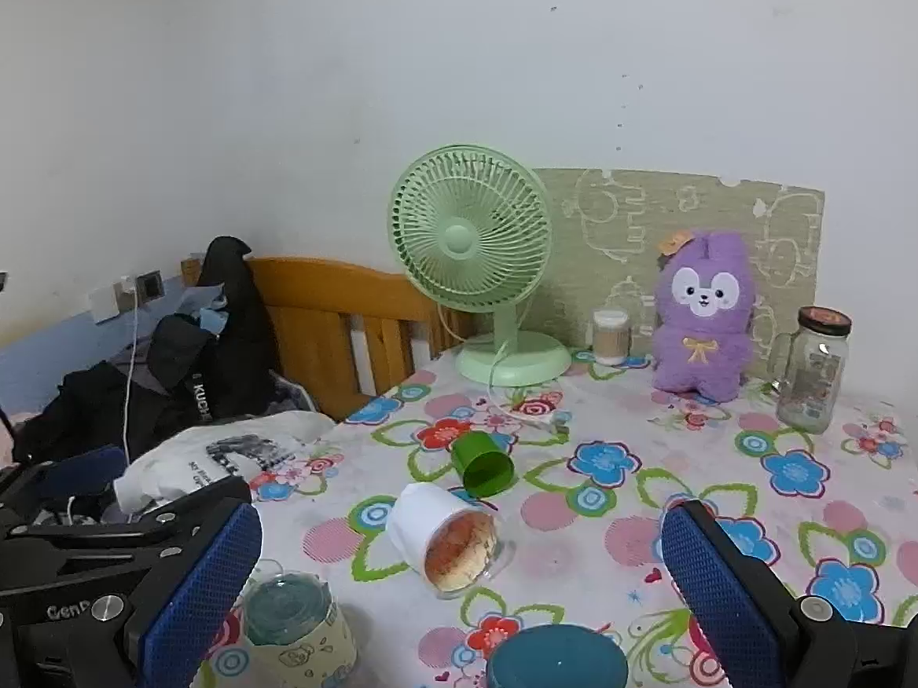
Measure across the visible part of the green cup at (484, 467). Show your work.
Physical size ≈ 6.9 cm
Opposite edges: (468, 432), (496, 493)
Size in pixels = √((496 − 468)² + (493 − 432)²) = 67 px
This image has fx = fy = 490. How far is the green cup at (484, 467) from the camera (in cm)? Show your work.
Distance = focal length × physical size ÷ size in pixels = 490 × 6.9 ÷ 67 = 50.5 cm
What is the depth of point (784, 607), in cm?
6.6
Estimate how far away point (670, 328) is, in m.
0.603
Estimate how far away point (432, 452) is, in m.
0.540
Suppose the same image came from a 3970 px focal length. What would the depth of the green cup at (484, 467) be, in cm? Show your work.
Distance = focal length × physical size ÷ size in pixels = 3970 × 6.9 ÷ 67 = 408.9 cm
